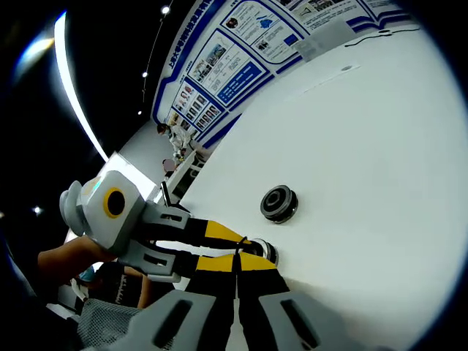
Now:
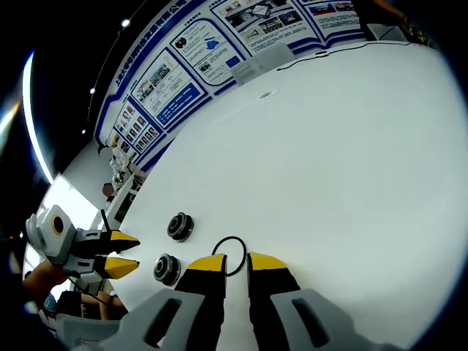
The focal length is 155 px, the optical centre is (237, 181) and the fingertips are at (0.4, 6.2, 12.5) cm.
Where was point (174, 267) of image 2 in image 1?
[272, 256]
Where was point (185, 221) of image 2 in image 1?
[290, 198]
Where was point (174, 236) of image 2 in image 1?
[272, 216]
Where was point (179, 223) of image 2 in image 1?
[282, 199]
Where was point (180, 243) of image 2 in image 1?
[277, 225]
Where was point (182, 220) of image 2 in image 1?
[286, 196]
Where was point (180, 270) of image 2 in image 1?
[278, 262]
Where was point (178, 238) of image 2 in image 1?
[276, 219]
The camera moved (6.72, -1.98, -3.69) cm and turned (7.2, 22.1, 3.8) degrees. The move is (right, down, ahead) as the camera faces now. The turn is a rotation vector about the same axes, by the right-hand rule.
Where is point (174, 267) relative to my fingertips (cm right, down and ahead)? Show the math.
Same point in image 1: (272, 256)
Lens distortion: too large to triangulate
Depth ≈ 16.1 cm
Right of the camera ≈ -7.8 cm
Down from the camera ≈ 10.8 cm
Offset = (right, down, depth) - fingertips = (-7.8, 10.8, 16.1) - (0.4, 6.2, 12.5) = (-8.2, 4.6, 3.6) cm
Is that point where the fingertips would close? no
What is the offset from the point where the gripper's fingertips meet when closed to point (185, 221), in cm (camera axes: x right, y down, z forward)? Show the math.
Same point in image 1: (290, 198)
Lens distortion: too large to triangulate
Depth ≈ 20.2 cm
Right of the camera ≈ -7.2 cm
Down from the camera ≈ 5.7 cm
Offset = (right, down, depth) - fingertips = (-7.2, 5.7, 20.2) - (0.4, 6.2, 12.5) = (-7.6, -0.5, 7.7) cm
Is that point where the fingertips would close? no
